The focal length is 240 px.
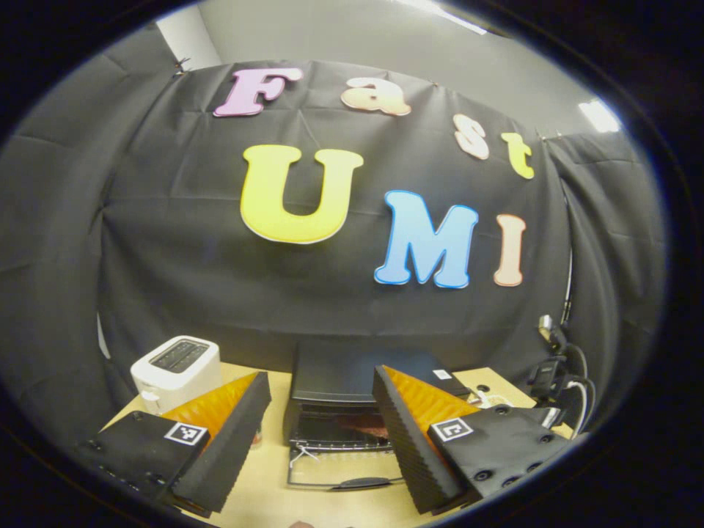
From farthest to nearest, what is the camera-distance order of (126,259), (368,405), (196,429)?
1. (126,259)
2. (368,405)
3. (196,429)

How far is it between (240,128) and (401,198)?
574 mm

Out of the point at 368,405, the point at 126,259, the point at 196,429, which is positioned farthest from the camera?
the point at 126,259

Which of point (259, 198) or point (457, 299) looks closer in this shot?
point (259, 198)

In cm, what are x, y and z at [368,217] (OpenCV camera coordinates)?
(5.0, -15.2, 66.7)

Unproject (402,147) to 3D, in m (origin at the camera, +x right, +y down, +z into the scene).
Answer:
(0.181, -0.430, 0.674)

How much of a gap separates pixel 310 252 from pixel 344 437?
54.1 centimetres

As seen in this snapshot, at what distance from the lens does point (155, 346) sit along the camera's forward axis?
0.562 m

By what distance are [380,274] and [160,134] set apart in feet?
3.156

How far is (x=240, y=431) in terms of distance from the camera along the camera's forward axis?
0.069 metres

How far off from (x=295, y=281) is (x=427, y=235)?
433 millimetres

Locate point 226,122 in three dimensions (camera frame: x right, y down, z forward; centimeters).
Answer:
(-38.5, -54.3, 55.7)

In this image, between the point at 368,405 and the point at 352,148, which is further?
the point at 352,148

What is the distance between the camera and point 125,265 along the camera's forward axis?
0.509 m

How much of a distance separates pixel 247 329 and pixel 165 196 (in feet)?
1.802

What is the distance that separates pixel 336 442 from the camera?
0.350 meters

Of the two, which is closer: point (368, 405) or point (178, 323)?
point (368, 405)

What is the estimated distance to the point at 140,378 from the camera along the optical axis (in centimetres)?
24.2

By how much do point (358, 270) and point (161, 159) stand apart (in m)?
0.786

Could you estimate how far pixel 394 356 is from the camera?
503 millimetres

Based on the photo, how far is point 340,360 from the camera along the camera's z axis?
45.3 centimetres

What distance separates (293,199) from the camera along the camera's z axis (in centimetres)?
64.2

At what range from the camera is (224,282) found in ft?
1.954
